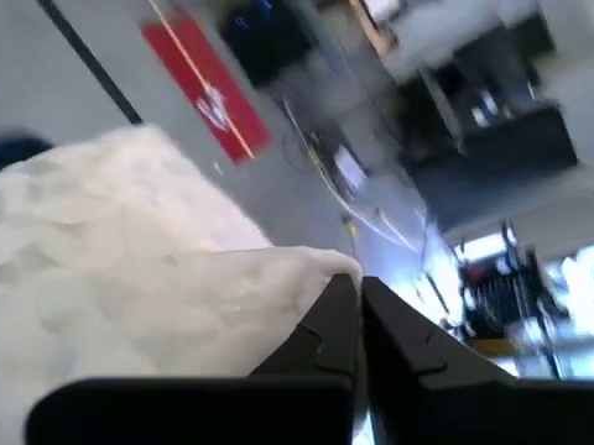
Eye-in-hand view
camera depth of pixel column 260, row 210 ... 2.4 meters
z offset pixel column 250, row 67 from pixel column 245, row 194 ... 0.6 meters
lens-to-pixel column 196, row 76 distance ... 2.5 meters
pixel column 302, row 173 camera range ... 2.9 meters
